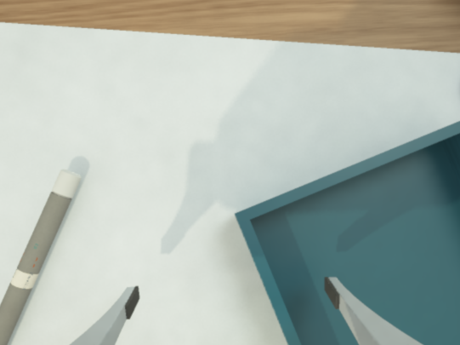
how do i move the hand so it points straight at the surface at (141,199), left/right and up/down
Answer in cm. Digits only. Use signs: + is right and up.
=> [-4.6, 3.3]
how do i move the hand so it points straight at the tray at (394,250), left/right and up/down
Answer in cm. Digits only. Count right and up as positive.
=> [8.2, 0.8]
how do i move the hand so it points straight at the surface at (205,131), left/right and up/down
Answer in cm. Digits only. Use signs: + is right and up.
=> [-1.3, 6.6]
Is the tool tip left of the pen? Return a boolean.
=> false
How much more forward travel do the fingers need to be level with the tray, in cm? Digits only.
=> 2.0
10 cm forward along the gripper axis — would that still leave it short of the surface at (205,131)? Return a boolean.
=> false
